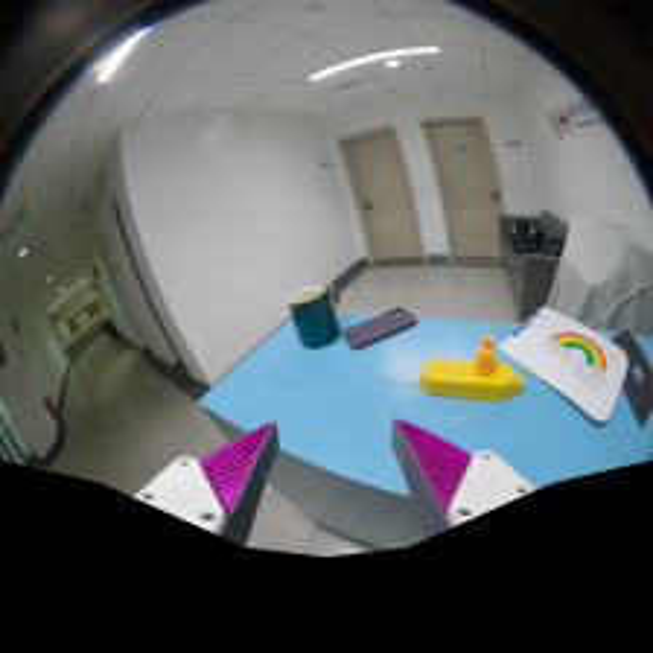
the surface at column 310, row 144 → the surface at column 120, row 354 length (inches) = 188.3
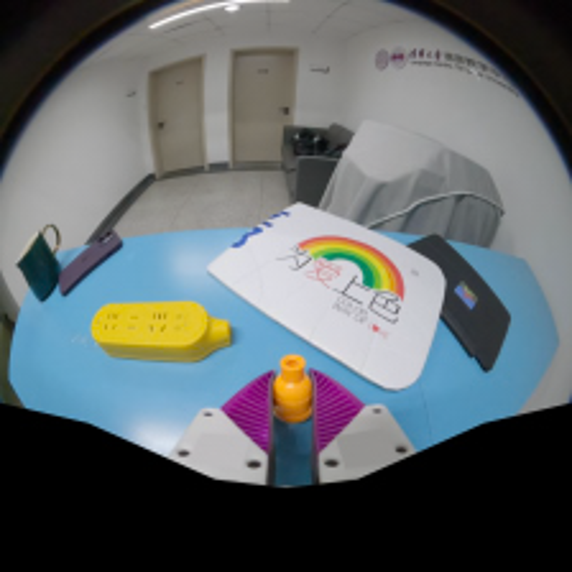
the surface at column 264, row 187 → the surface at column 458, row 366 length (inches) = 103.7
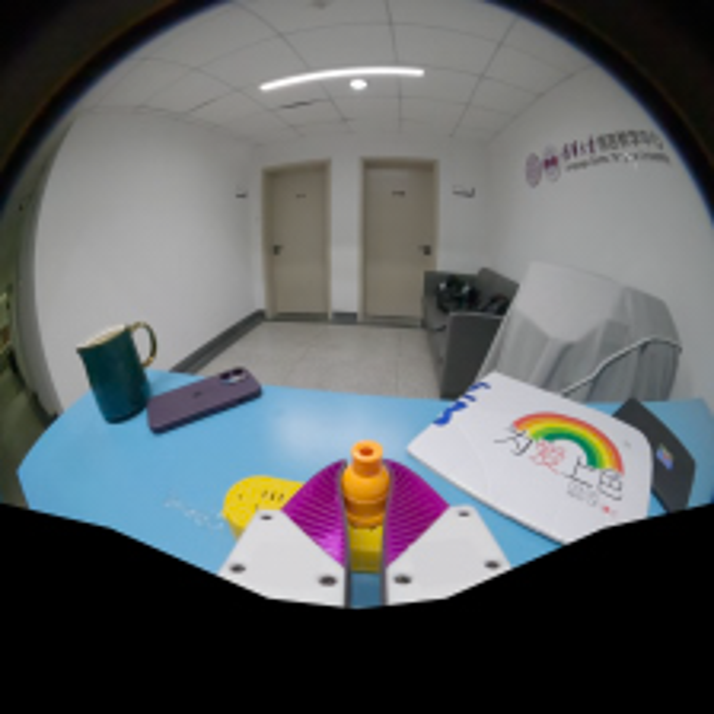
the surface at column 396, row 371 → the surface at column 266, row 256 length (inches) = 92.0
